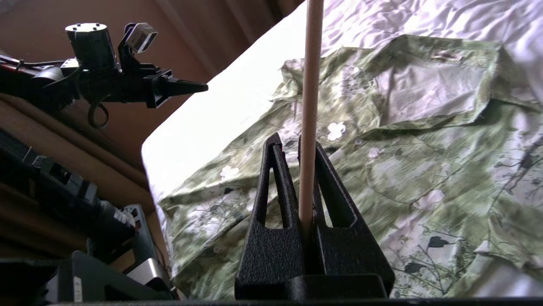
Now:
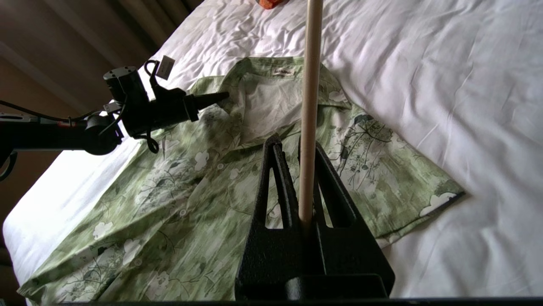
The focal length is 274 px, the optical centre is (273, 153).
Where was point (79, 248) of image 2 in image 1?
[208, 183]
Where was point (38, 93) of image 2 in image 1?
[173, 38]
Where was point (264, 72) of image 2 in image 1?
[421, 54]
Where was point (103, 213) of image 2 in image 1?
[230, 157]
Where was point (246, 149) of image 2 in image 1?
[390, 131]
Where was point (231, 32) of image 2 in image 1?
[379, 2]
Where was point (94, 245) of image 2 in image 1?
[223, 184]
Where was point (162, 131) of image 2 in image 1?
[294, 93]
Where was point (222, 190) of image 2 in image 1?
[358, 166]
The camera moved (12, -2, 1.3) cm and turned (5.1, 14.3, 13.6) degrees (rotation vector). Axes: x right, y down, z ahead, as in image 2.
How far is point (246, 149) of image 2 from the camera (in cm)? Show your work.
Same point in image 1: (390, 131)
Lens distortion: small
With the camera's turn undone = (390, 131) rotated by (-5.1, -14.3, -13.6) degrees = (311, 139)
Parallax in x = 311 − 246 = 65 px
Pixels from centre = 311 − 273 = 38 px
Depth = (focal length × move right − pixels from centre × move ahead) / parallax = (274 × 12 − 38 × 1.3) / 65 = (3288 − 49.4) / 65 = 3238.6 / 65 = 49.8 cm
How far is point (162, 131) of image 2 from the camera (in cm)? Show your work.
Same point in image 1: (294, 93)
Lens distortion: small
With the camera's turn undone = (294, 93) rotated by (-5.1, -14.3, -13.6) degrees = (214, 122)
Parallax in x = 214 − 162 = 52 px
Pixels from centre = 214 − 273 = -59 px
Depth = (focal length × move right − pixels from centre × move ahead) / parallax = (274 × 12 − (-59) × 1.3) / 52 = (3288 − (-76.7)) / 52 = 3364.7 / 52 = 64.7 cm
